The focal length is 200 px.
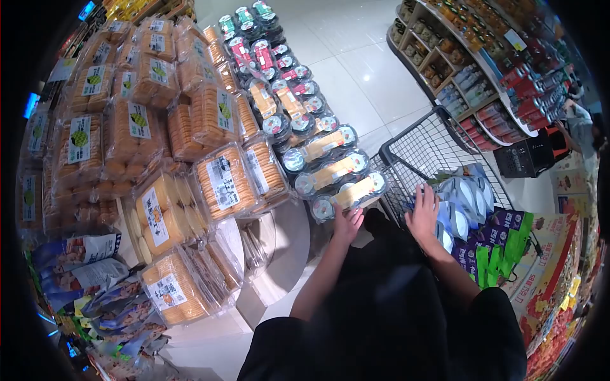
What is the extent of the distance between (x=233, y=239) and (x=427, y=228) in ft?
1.69

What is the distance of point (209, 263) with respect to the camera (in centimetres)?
37.4

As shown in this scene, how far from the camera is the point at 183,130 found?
364mm

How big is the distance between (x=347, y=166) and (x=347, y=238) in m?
0.23

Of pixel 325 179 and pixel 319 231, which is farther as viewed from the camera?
pixel 319 231

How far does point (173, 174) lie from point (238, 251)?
251 millimetres

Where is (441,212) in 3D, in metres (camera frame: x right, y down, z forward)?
(0.454, 0.066, 0.589)

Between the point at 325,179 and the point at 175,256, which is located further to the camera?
the point at 325,179

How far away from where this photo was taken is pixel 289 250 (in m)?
0.78

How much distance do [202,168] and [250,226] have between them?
38.3cm

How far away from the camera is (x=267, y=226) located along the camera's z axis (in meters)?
0.78

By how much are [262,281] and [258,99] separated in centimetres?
72.0

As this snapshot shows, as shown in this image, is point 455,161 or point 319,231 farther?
point 319,231

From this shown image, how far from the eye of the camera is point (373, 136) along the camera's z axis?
1.35 metres

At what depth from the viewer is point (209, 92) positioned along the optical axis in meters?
0.36

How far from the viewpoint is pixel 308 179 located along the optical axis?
0.62 m

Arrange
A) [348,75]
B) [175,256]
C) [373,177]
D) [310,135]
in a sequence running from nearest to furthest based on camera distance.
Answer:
[175,256] < [373,177] < [310,135] < [348,75]

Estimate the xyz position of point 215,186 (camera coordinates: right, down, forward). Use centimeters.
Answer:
(-22.3, -1.7, 40.5)

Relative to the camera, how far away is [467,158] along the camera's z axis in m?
0.61

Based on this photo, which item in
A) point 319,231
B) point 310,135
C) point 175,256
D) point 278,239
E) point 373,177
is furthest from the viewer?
point 319,231

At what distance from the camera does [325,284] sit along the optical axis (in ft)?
1.37

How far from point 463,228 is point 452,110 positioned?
1.06 metres

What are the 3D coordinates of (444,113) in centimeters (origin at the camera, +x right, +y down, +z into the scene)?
(50.6, -31.2, 58.7)
